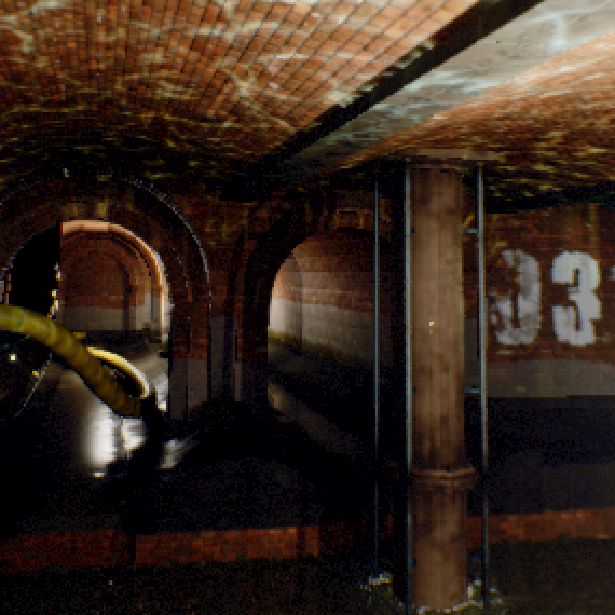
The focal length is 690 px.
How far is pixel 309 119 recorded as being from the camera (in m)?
6.26

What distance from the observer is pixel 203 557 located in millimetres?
10869

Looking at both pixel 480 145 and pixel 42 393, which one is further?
pixel 42 393

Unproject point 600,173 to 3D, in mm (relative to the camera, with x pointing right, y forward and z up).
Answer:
(4010, 9697, 1918)

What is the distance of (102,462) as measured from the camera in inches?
476

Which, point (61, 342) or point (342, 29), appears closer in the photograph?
point (342, 29)

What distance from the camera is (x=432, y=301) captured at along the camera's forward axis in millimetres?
9612

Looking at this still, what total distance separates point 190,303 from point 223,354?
111 cm

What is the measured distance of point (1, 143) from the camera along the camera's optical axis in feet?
28.3

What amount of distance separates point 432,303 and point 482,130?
2540 mm

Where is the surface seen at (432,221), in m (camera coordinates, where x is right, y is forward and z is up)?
(1.69, 9.56, 1.25)

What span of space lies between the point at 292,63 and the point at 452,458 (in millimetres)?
6432

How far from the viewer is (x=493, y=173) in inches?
427

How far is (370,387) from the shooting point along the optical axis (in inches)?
723

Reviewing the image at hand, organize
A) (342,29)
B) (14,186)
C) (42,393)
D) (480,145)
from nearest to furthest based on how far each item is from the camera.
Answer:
1. (342,29)
2. (480,145)
3. (14,186)
4. (42,393)

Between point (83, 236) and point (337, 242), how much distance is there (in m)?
14.7

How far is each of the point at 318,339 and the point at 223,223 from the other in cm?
1145

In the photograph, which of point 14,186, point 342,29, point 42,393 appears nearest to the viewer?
point 342,29

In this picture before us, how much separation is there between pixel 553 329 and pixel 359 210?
16.0ft

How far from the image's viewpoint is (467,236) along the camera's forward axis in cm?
1365

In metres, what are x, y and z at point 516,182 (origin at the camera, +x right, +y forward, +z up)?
(3.29, 11.09, 2.07)

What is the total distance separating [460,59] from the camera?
13.0ft
